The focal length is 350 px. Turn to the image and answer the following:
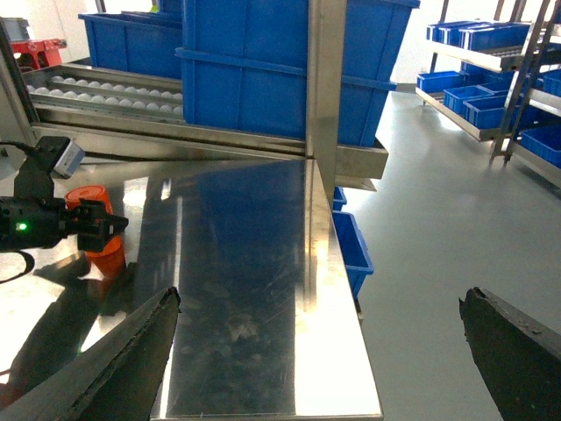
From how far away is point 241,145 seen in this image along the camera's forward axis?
0.80 metres

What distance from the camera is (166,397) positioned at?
0.29 m

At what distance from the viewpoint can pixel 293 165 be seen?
744mm

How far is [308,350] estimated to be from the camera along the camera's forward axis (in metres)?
0.33

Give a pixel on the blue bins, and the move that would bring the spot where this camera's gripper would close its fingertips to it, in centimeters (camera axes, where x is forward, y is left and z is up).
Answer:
(263, 70), offset (66.4, 6.1, 34.5)

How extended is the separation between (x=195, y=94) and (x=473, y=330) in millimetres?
812

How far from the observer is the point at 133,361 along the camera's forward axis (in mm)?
75

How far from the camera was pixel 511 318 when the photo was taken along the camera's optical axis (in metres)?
0.08

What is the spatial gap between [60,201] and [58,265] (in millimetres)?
94

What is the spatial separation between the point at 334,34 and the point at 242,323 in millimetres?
543

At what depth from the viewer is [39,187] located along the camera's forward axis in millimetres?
399

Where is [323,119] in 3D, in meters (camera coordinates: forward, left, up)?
(0.721, -0.076, 0.201)

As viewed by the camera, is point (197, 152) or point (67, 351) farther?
point (197, 152)

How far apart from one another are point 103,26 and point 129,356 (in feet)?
4.44

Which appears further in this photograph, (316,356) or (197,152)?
(197,152)

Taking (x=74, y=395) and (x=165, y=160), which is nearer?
(x=74, y=395)

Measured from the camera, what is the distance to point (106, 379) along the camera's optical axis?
65mm

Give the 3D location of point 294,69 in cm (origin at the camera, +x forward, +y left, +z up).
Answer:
(75.2, -1.7, 31.9)
